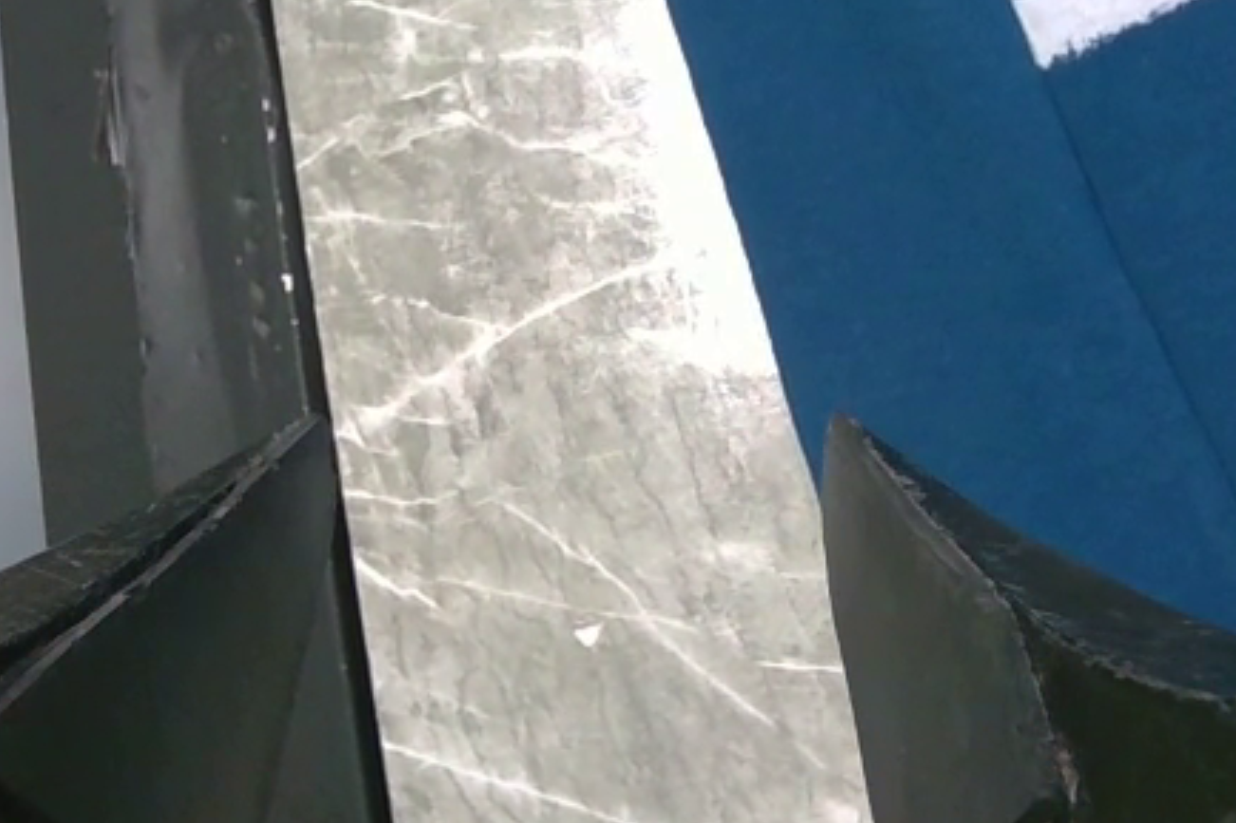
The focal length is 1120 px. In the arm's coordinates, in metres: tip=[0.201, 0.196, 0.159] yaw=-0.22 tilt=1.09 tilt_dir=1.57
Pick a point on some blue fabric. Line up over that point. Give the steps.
Blue fabric: at (1003, 274)
Where the gripper would land: (829, 476)
Gap right in the image ≈ 0.046 m
Gap up in the image ≈ 0.047 m
Image right, in the arm's axes = (cos(yaw), sin(yaw)) = (cos(-0.22), sin(-0.22)) = (0.976, -0.218)
Image up, in the arm's axes = (-sin(yaw), cos(yaw)) = (0.218, 0.976)
Move = gap right × image right + gap up × image up = 0.046 × (0.976, -0.218) + 0.047 × (0.218, 0.976) = (0.055, 0.036) m
Target = tip + move = (0.201, 0.196) + (0.055, 0.036) = (0.256, 0.232) m
Distance to move = √(0.055² + 0.036²) = 0.066 m
Lined up before moving (within 0.02 m)? 0.066 ≥ 0.02, so no
